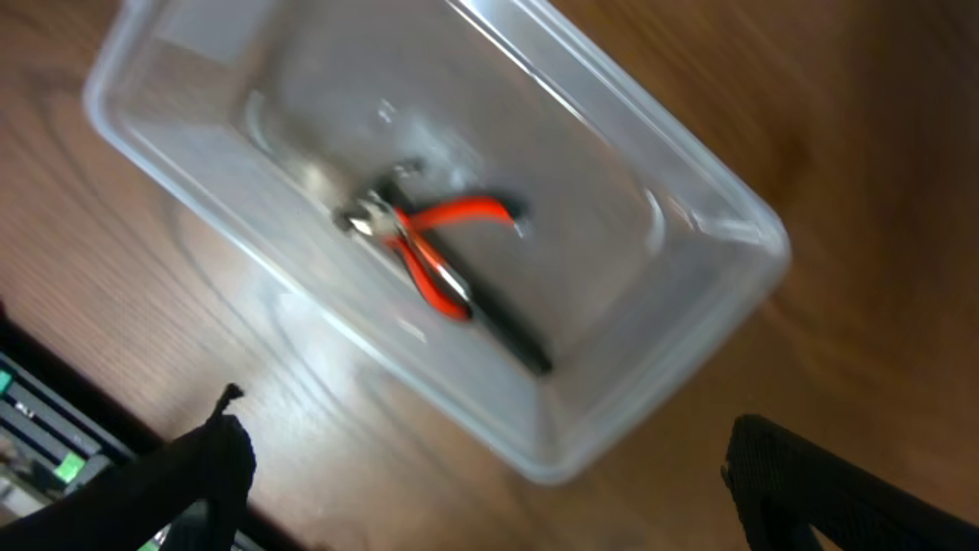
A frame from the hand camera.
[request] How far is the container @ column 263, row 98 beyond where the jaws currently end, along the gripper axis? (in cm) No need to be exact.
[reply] 28 cm.
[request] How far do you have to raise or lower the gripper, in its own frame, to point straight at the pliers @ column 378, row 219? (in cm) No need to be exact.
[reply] Down: 4 cm.
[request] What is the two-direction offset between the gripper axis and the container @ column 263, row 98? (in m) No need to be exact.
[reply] Left: 0.15 m, up: 0.04 m.
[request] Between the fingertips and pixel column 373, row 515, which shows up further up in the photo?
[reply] The fingertips.
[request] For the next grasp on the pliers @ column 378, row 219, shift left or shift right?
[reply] Left.
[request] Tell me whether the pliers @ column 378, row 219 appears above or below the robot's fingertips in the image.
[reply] Above.
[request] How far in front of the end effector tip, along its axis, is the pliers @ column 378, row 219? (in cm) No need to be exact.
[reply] 26 cm.
